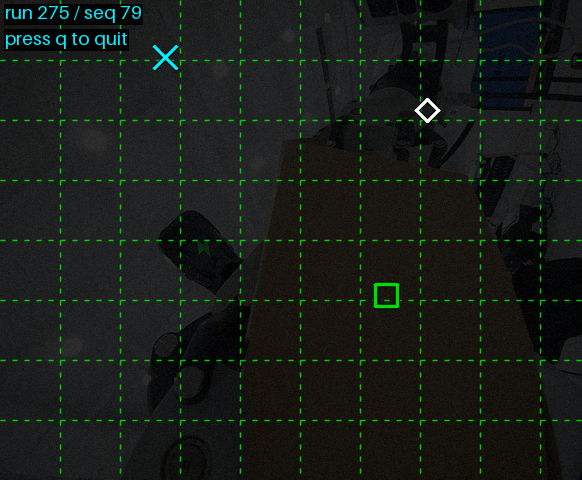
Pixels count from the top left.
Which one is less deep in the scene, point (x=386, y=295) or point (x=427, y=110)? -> point (x=386, y=295)
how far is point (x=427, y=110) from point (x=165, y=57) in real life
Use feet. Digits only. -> 14.2
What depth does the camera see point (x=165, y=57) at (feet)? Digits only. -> 10.3
